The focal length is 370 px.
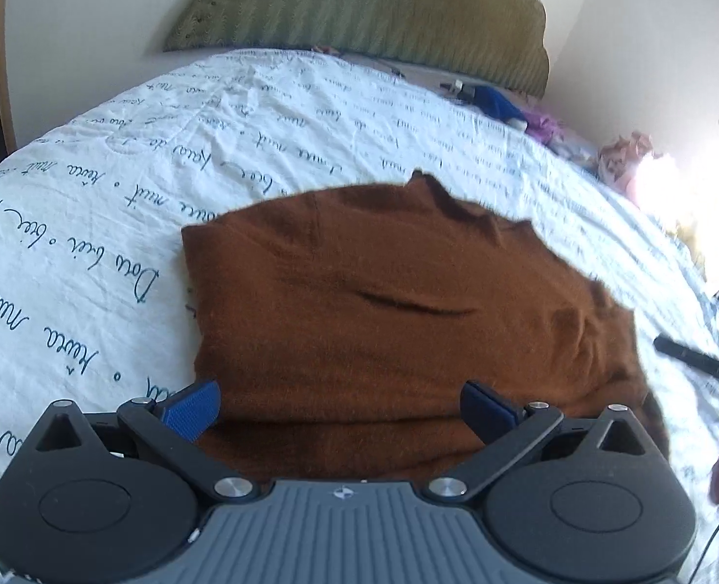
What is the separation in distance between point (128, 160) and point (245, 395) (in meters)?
0.229

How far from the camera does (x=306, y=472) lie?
0.501ft

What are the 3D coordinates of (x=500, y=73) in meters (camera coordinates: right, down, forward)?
(0.704, -1.072, 1.465)

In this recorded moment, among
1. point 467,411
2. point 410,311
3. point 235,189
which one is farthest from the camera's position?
point 235,189

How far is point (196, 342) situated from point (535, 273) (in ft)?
1.032

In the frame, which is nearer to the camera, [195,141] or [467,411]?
[467,411]

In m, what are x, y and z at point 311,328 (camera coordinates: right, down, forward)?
(-0.027, 0.020, 0.203)

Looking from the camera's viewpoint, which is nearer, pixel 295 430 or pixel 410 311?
pixel 295 430

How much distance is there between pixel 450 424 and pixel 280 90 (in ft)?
1.436

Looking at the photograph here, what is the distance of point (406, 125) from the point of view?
1.585 feet

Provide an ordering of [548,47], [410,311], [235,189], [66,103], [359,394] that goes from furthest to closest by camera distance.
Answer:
1. [548,47]
2. [66,103]
3. [235,189]
4. [410,311]
5. [359,394]

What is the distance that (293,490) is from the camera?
5.9 cm

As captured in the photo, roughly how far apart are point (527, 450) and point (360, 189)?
10.85 inches

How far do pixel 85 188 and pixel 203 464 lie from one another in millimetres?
261

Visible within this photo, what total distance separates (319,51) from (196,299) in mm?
968

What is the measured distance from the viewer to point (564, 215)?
501mm

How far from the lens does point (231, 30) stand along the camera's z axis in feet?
2.300

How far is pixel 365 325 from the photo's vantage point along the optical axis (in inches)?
8.64

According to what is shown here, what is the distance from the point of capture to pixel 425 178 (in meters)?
0.353

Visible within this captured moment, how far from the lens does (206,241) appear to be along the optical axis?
0.697 ft

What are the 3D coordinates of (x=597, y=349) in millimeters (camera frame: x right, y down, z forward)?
(226, 54, 289)

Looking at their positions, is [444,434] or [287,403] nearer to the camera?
[287,403]

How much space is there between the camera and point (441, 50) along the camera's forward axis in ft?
3.809
